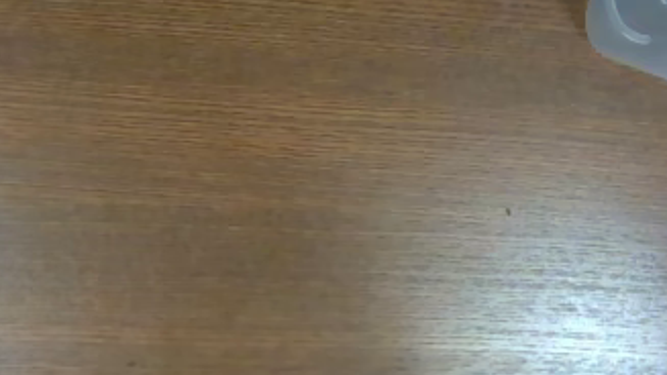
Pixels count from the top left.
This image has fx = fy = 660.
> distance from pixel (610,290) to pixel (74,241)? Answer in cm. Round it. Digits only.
24
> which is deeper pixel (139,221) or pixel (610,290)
pixel (610,290)
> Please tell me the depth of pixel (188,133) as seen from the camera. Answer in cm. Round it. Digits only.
27
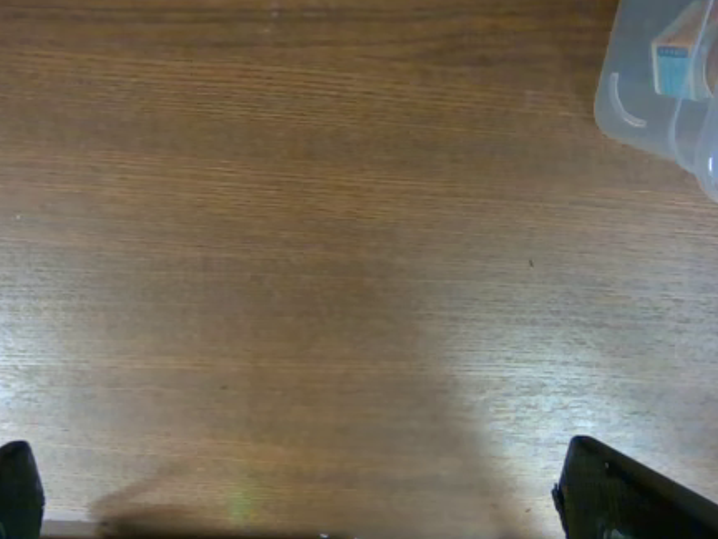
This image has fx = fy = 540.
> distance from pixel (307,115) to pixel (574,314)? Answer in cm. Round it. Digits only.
18
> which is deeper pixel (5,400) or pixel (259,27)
pixel (5,400)
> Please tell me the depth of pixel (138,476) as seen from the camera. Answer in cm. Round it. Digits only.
32
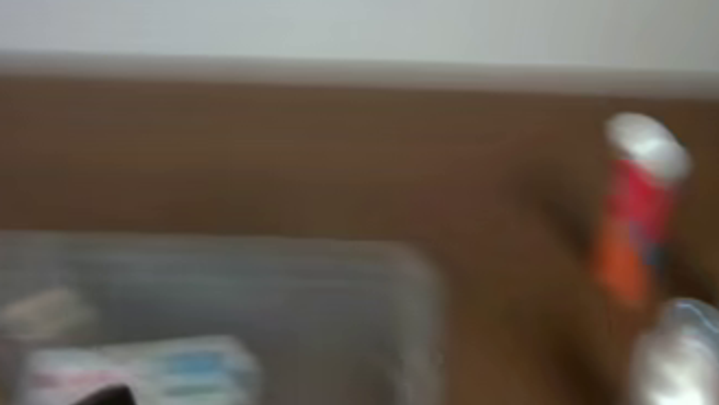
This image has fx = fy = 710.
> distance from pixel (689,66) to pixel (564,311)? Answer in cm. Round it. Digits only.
35
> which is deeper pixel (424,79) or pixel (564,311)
pixel (424,79)
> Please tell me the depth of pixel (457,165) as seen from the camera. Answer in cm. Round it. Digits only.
64
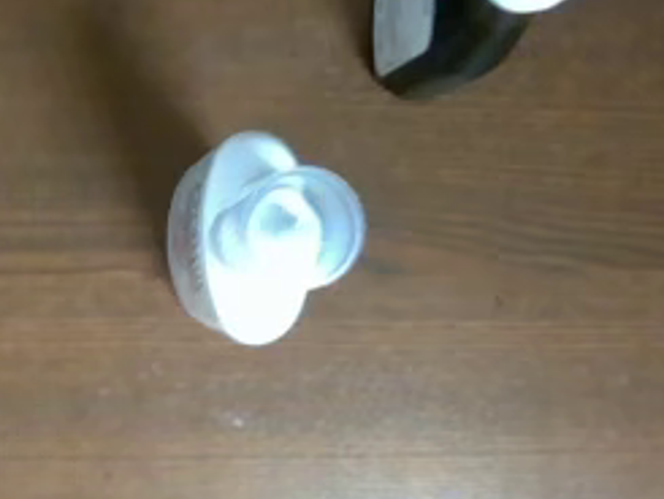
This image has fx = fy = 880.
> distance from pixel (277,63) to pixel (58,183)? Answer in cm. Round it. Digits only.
10
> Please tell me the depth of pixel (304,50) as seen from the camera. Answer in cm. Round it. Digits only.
36
